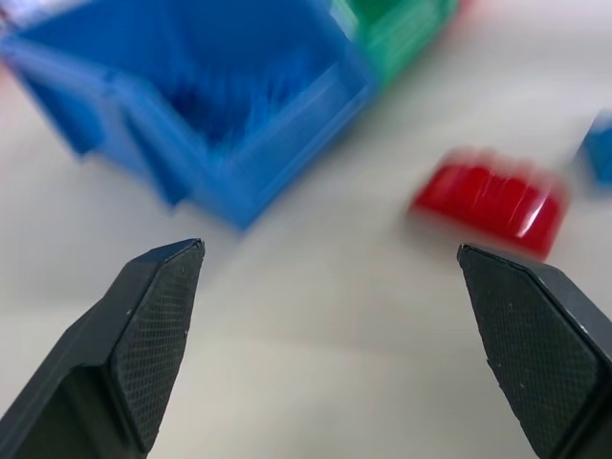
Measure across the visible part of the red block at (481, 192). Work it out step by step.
Actual size ≈ 5.6 cm
Endpoints: (433, 174), (560, 222)
Apparent size = √((560 - 433)² + (222 - 174)²) = 136 px
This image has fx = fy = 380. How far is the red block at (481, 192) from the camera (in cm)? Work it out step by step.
Distance from the camera = focal length · actual size / apparent size = 380 · 5.6 / 136 = 15.6 cm
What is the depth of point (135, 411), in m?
0.062
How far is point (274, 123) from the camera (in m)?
0.172
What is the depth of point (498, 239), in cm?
15.5
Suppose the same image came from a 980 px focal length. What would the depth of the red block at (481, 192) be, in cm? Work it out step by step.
Distance from the camera = focal length · actual size / apparent size = 980 · 5.6 / 136 = 40.4 cm
